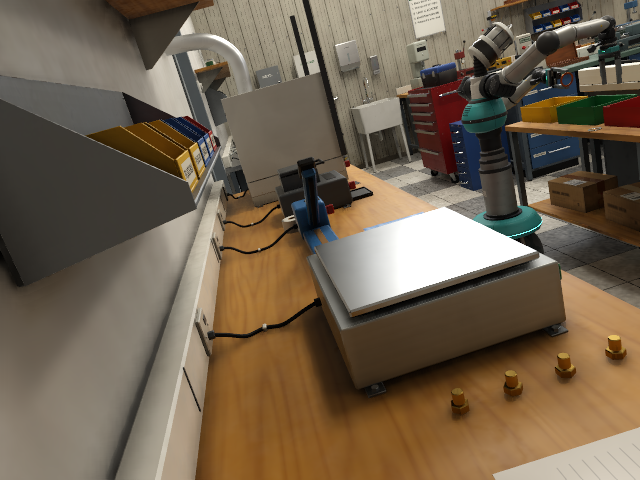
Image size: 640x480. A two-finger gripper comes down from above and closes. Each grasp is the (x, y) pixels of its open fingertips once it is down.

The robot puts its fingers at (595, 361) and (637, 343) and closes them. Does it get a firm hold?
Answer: Yes

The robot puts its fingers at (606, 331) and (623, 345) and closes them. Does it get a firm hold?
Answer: No

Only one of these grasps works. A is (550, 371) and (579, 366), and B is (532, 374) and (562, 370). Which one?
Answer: A

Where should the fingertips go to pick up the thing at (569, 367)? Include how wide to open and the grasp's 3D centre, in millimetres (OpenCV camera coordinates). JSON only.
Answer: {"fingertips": [[542, 366], [587, 375]], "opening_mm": 53, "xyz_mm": [302, 161, 632]}

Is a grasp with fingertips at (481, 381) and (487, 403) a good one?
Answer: No

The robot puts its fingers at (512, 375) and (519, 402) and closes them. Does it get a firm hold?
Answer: Yes

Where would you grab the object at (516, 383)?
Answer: [[494, 397], [531, 378]]

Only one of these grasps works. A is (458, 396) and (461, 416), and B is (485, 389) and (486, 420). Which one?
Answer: A

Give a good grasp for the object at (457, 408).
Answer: [[438, 402], [481, 411]]

